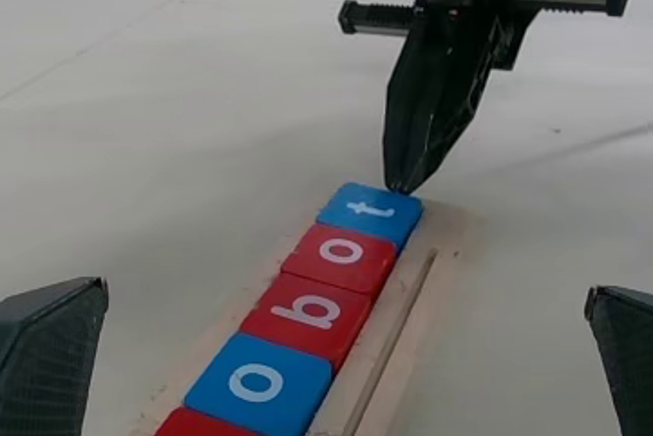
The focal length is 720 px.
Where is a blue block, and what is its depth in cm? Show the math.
Location: (264, 386)
Edges: (210, 363), (315, 409)
Apparent span = sqrt((315 - 210)^2 + (409 - 363)^2) = 115 px
Actual span: about 3.0 cm
Distance = focal length * actual span / apparent span = 720 * 3.0 / 115 = 18.8 cm
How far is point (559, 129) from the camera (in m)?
0.29
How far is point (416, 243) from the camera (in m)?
0.24
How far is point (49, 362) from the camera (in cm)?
7.9
